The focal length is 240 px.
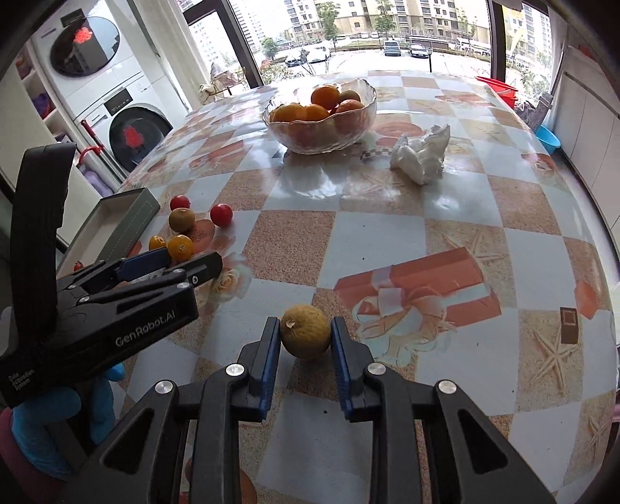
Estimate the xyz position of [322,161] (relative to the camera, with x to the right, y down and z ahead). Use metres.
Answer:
(0.018, -0.101, 0.217)

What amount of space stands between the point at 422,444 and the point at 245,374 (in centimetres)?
9.7

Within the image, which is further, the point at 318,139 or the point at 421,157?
the point at 318,139

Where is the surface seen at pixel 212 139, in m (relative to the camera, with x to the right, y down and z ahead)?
(-0.155, -0.213, 0.342)

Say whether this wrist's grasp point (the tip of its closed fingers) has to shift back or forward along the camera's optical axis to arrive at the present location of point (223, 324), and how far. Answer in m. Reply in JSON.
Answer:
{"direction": "forward", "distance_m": 0.021}

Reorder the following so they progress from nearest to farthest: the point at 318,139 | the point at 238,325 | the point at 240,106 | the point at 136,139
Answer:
the point at 238,325, the point at 318,139, the point at 240,106, the point at 136,139

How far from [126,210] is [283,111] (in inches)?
11.53

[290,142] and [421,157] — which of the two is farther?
[290,142]

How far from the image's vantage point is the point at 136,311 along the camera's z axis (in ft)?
0.27

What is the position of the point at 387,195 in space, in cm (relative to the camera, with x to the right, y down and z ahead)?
(6.5, -5.4, 17.1)

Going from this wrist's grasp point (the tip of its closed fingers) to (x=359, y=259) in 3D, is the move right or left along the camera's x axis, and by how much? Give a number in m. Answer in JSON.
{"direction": "right", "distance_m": 0.034}

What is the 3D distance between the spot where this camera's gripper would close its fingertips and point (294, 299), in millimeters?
24

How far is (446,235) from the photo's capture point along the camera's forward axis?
140 millimetres

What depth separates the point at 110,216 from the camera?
12.61 inches

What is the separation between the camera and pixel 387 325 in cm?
12.3

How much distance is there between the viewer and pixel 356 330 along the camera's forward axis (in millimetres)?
126

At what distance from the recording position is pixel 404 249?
14.4 centimetres

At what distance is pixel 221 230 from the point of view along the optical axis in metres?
0.20

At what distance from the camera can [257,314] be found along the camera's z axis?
148 mm

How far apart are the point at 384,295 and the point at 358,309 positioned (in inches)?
0.68

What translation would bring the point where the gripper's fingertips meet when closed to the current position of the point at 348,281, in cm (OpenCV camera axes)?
(2.6, -2.7, 1.4)

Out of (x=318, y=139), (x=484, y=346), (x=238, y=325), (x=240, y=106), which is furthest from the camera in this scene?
(x=240, y=106)

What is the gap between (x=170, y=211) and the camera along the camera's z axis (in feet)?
0.82

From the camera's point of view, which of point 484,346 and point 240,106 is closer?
point 484,346

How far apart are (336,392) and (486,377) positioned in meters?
0.08

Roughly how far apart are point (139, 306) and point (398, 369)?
129 mm

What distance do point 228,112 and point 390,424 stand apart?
0.55 metres
